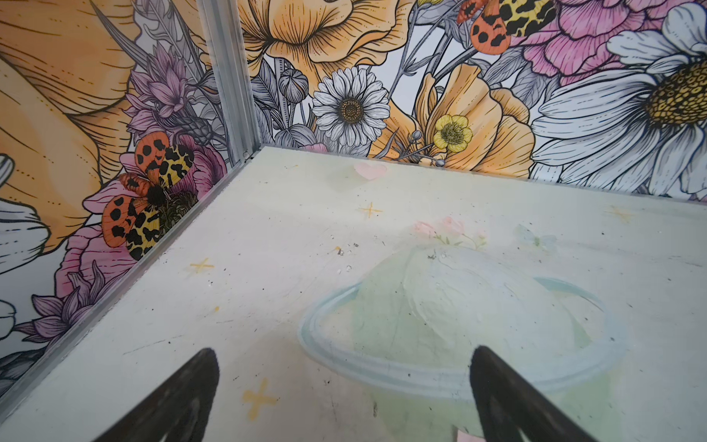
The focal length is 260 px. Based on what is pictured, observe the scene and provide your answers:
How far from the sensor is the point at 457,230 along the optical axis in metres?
0.31

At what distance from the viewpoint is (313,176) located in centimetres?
38.4

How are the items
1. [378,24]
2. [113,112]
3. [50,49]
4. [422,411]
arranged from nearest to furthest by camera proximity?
[422,411]
[50,49]
[113,112]
[378,24]

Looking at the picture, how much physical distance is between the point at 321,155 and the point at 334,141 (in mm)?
54

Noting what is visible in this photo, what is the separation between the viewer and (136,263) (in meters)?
0.31

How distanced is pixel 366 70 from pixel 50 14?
0.33 meters

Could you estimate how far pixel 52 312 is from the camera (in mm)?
230

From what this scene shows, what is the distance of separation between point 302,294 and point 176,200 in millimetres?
248

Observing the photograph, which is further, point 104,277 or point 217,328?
point 104,277

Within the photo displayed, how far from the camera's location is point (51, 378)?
177 mm

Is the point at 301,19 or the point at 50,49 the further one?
the point at 301,19

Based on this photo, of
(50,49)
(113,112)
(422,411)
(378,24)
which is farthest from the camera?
(378,24)

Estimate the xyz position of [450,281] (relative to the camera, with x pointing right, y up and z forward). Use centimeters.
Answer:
(9.5, -5.5, 25.8)

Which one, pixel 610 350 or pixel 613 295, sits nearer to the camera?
pixel 610 350

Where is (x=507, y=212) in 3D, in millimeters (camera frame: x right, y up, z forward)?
(200, 11, 345)

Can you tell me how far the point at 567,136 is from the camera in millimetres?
394

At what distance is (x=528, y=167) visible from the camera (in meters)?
0.43

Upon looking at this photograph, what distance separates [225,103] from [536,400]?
487 millimetres

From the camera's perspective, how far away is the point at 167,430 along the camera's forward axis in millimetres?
69

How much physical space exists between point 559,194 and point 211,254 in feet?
1.51

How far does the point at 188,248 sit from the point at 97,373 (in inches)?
4.57

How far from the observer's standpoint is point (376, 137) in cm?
45.1

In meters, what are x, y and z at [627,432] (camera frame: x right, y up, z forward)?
(0.178, -0.128, 0.178)
